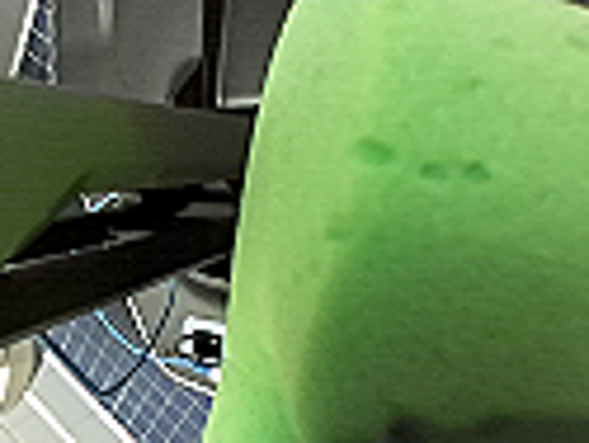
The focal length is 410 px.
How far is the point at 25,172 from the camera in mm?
101

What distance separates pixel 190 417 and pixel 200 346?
0.57 metres

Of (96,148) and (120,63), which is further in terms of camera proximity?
(120,63)

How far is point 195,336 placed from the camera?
41.2 cm

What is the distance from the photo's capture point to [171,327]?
0.44 m

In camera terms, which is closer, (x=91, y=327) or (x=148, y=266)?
(x=148, y=266)

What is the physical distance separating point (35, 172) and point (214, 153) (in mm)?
81

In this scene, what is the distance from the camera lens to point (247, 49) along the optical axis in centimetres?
43.9

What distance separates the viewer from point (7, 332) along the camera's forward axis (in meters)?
0.11

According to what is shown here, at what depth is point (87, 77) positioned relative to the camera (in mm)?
487

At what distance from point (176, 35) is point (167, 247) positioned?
338mm

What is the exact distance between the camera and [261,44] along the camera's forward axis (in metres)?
0.43

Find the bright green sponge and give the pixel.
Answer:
[459,223]

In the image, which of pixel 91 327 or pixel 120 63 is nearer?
pixel 120 63

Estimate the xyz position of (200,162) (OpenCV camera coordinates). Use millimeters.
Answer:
(-39, -24, 168)

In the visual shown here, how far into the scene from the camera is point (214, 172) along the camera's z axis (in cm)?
18.1

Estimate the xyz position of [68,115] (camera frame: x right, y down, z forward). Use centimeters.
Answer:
(-6.2, -2.9, 11.0)

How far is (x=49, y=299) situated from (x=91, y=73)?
44.7 centimetres
